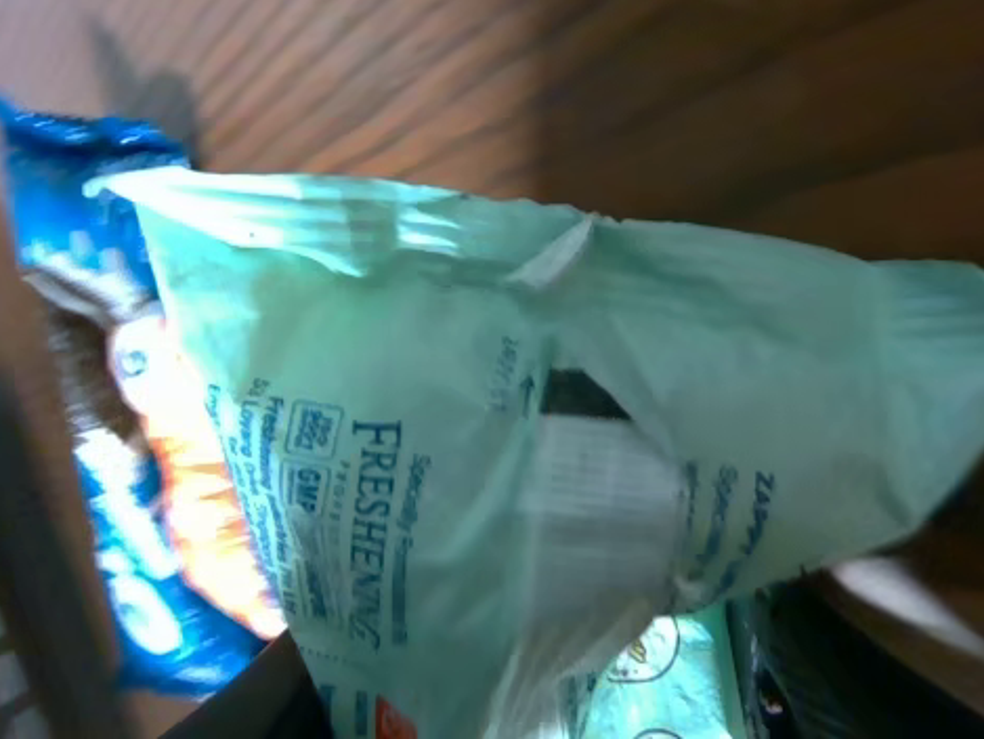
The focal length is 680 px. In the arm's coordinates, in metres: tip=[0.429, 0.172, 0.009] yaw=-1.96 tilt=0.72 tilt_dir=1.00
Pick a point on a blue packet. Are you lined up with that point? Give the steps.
Blue packet: pixel (185, 645)
Where the gripper would land if lowered straight down: (625, 547)
Error right in the picture: about -0.137 m
Error up in the picture: about -0.081 m
Picture right, in the arm's axes = (cos(yaw), sin(yaw)) = (cos(-1.96), sin(-1.96)) = (-0.379, -0.925)
Picture up, in the arm's axes = (-sin(yaw), cos(yaw)) = (0.925, -0.379)
Move = error right * picture right + error up * picture up = -0.137 * (-0.379, -0.925) + (-0.081) * (0.925, -0.379) = (-0.023, 0.157) m
Target = tip + move = (0.429, 0.172) + (-0.023, 0.157) = (0.406, 0.329) m
Length of the move = sqrt((-0.023)^2 + 0.157^2) = 0.159 m
Lined up (within 0.02 m)? 0.159 >= 0.02, so no
